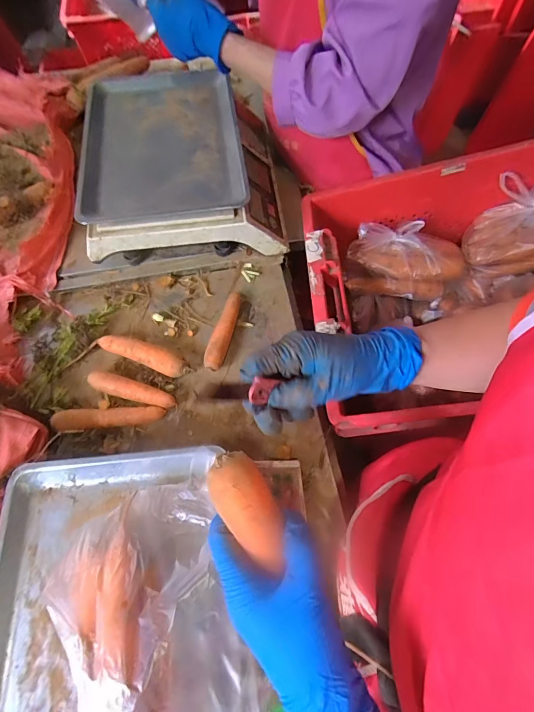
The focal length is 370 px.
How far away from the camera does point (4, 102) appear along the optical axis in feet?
2.484

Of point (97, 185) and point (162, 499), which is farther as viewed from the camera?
point (97, 185)

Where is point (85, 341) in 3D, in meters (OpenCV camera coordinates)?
(-0.274, -0.023, 0.563)

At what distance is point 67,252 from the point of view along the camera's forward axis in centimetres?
64.9

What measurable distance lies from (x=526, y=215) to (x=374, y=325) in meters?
0.323

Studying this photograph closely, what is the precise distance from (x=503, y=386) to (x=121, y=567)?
31.8 cm

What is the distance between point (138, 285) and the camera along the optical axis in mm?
631

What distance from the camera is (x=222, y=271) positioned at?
0.647m

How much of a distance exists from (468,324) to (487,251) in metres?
0.429

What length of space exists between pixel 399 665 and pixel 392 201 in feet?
2.191

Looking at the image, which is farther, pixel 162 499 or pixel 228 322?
pixel 228 322

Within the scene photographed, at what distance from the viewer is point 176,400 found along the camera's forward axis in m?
0.534

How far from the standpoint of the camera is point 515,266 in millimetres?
669

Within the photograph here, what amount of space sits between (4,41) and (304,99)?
89.6 cm

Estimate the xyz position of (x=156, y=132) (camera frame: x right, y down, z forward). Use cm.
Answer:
(-18.7, -37.7, 62.9)

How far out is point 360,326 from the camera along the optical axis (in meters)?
0.725

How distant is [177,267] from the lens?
640 mm

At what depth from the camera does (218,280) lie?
0.650 metres

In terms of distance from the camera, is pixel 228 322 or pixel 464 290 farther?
pixel 464 290

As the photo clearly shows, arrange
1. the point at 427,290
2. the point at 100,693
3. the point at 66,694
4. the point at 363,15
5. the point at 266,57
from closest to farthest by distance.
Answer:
1. the point at 100,693
2. the point at 66,694
3. the point at 363,15
4. the point at 266,57
5. the point at 427,290

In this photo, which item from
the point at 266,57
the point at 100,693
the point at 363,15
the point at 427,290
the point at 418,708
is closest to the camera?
the point at 418,708

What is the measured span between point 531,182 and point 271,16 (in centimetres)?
52.1

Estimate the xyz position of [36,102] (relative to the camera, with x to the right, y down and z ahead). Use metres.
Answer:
(-0.458, -0.504, 0.739)
